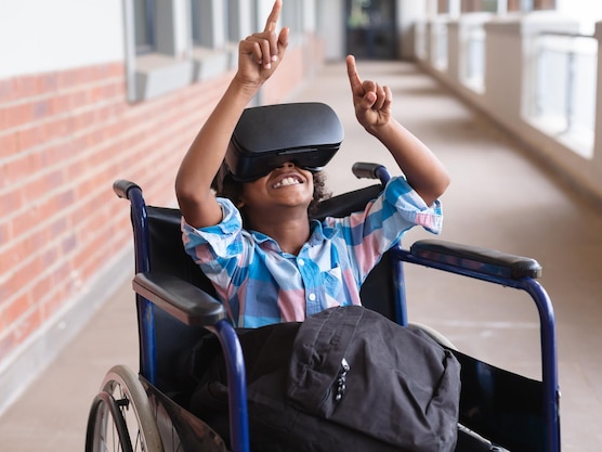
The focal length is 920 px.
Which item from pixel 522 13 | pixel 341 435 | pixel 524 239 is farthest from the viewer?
pixel 522 13

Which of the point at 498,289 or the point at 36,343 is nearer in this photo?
the point at 36,343

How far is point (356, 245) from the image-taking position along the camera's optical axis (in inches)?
70.6

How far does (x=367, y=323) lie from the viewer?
149 cm

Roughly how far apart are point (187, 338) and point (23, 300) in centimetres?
118

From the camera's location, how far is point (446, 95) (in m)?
12.4

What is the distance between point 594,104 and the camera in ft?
17.0

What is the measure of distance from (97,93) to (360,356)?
92.3 inches

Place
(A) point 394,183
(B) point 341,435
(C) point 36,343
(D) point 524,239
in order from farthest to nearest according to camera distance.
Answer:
(D) point 524,239
(C) point 36,343
(A) point 394,183
(B) point 341,435

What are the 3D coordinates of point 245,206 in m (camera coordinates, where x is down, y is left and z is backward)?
(-0.04, 0.11, -1.79)

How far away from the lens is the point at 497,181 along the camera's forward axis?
5995mm

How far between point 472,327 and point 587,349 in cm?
40

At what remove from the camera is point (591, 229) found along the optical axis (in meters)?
4.58

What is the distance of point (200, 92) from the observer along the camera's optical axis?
5.65 m

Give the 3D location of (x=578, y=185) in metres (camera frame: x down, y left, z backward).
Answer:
(-0.24, -1.67, -5.48)

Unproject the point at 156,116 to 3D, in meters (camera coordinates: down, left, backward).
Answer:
(-0.53, 0.71, -4.47)

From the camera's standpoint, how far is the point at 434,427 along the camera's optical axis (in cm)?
140

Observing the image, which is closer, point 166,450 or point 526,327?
point 166,450

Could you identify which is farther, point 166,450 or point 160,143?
point 160,143

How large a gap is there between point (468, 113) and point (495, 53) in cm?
109

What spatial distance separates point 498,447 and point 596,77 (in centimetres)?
402

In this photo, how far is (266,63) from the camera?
58.0 inches

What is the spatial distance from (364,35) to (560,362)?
73.4ft
